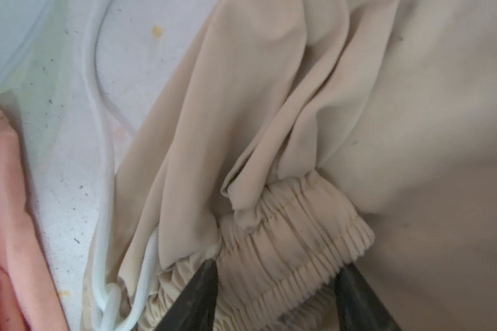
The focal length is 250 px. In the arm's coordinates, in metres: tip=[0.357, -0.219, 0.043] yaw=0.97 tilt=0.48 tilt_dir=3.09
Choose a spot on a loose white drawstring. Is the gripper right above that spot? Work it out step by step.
Loose white drawstring: pixel (91, 79)
Spot straight below the gripper: (275, 278)
Error right in the image ≈ -0.114 m
Error up in the image ≈ 0.077 m
Image right, in the arm's axes = (cos(yaw), sin(yaw)) = (cos(0.97), sin(0.97)) = (0.565, 0.825)
Image up, in the arm's axes = (-sin(yaw), cos(yaw)) = (-0.825, 0.565)
Move = error right × image right + error up × image up = -0.114 × (0.565, 0.825) + 0.077 × (-0.825, 0.565) = (-0.128, -0.051) m
New position = tip + move = (0.357, -0.219) + (-0.128, -0.051) = (0.229, -0.270) m
Length of the move = √((-0.128)² + (-0.051)²) = 0.138 m
Lined up (within 0.02 m)? 0.138 ≥ 0.02, so no
